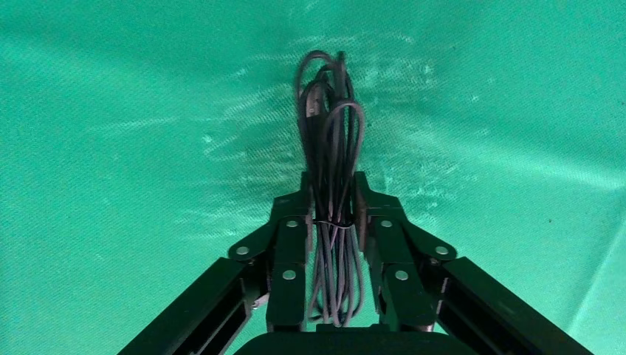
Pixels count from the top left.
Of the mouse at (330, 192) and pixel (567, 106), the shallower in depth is the mouse at (330, 192).
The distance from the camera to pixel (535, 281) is eight inches.
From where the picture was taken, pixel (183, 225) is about seven inches away.
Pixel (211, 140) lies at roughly six inches from the camera.
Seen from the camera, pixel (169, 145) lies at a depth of six inches.
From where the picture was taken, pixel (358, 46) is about six inches away.
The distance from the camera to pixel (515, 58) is six inches.
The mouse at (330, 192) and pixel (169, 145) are three inches apart.
